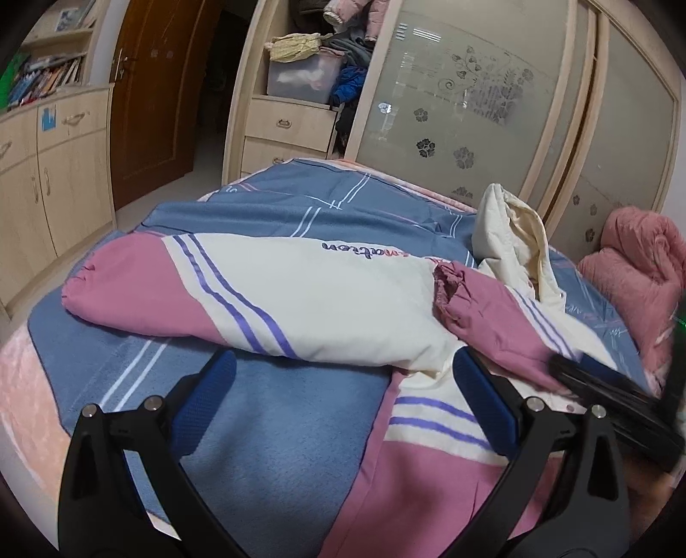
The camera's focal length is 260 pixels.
[request] Is it the case that the point at (293,148) is closer to the camera than the point at (524,266)?
[A] No
[B] Yes
[reply] A
[request] Is it the case that the point at (135,148) is closer to the camera than the point at (317,446)?
[A] No
[B] Yes
[reply] A
[request] Is it the case that the point at (346,410) is closer to the camera than the point at (442,259)?
[A] Yes
[B] No
[reply] A
[request] please estimate depth for the point at (212,365)
[A] 9.3 cm
[B] 4.9 cm
[reply] A
